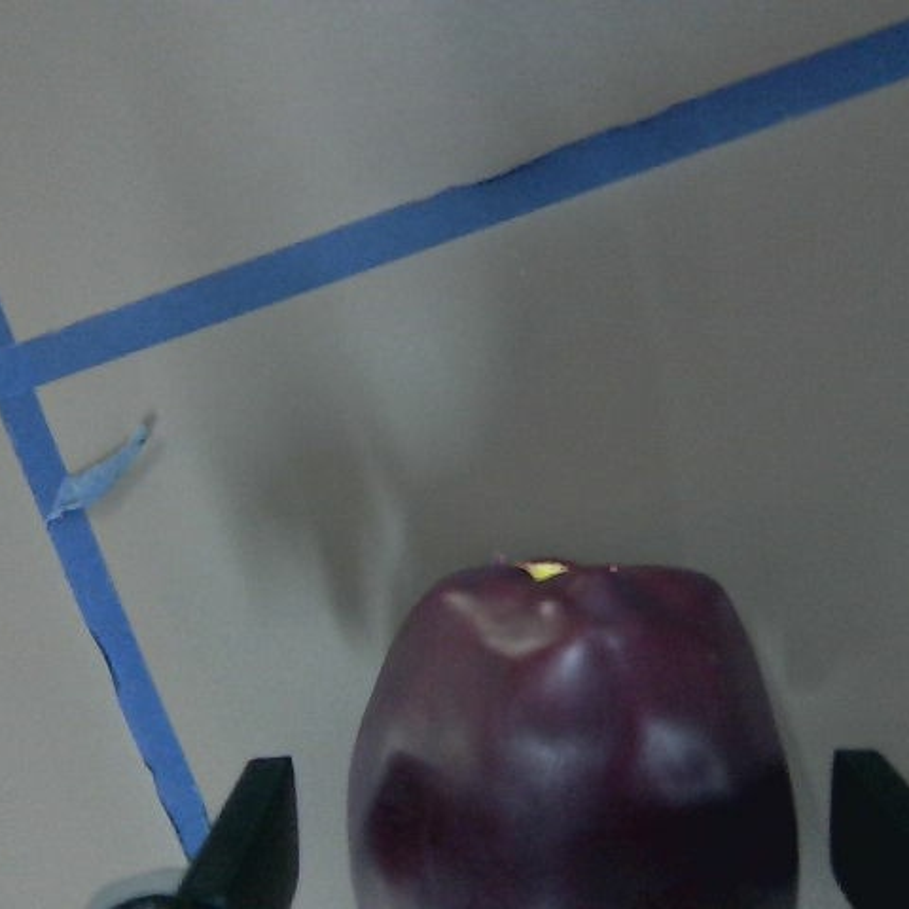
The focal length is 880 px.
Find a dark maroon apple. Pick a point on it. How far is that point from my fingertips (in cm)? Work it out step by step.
Where the fingertips would meet: pixel (558, 773), depth: about 16.0 cm
Dark maroon apple: pixel (570, 739), depth: about 14.4 cm
Ahead = object depth - fingertip depth = 14.4 - 16.0 = -1.6 cm
Right of the fingertips: about 0.1 cm
Down from the fingertips: about -1.1 cm
Straight-line distance = sqrt(ahead^2 + right^2 + down^2) = sqrt((-1.6)^2 + 0.1^2 + (-1.1)^2) = 1.9 cm
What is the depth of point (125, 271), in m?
0.180
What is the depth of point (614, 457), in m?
0.180
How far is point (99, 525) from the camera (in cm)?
19.1
